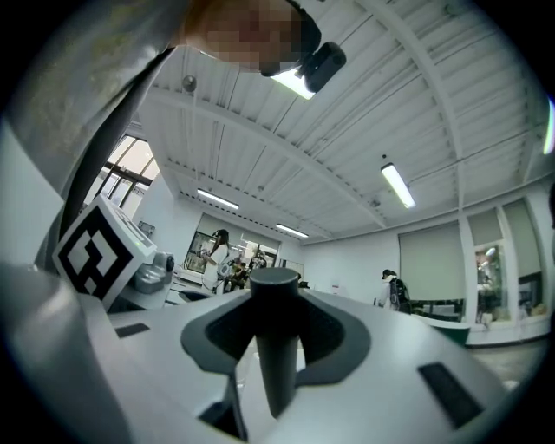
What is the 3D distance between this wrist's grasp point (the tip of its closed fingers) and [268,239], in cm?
523.5

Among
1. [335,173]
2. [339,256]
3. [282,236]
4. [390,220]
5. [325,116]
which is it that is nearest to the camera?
[325,116]

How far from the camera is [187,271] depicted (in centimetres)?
390.5

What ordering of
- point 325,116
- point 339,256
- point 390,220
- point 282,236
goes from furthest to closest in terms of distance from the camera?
1. point 282,236
2. point 339,256
3. point 390,220
4. point 325,116

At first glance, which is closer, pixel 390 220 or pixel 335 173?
pixel 335 173

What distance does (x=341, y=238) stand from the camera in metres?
4.34

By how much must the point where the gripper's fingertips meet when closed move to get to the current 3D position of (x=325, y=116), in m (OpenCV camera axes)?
(0.595, -1.386, 1.205)

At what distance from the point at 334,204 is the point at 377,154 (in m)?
1.56

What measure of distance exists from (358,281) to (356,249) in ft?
3.20

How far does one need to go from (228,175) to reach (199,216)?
8.296 ft

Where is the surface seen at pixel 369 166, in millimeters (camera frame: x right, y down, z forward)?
(1470, -928, 1757)

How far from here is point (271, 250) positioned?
5.26 m

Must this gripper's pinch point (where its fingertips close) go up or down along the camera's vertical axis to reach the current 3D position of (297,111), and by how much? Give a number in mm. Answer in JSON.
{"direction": "up", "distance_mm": 1456}

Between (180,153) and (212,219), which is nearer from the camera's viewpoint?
(180,153)

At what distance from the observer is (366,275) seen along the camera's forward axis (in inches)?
121.78

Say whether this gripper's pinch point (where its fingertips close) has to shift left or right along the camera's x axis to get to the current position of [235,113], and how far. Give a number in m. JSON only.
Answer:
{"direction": "left", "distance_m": 0.591}

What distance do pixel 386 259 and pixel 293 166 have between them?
3262 mm

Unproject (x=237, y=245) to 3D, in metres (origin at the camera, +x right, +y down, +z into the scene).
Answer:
(-1.555, 0.838, 4.804)

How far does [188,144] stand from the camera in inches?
82.24

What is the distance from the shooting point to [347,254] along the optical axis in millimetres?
3893

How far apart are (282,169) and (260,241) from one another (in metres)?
3.37

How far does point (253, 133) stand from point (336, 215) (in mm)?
2871

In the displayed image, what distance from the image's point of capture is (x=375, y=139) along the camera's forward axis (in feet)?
4.39

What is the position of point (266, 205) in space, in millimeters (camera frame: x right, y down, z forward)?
(-325, -500, 3643)

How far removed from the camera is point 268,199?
346.5cm

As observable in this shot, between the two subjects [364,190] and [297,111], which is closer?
[297,111]

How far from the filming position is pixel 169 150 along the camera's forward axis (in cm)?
227.1
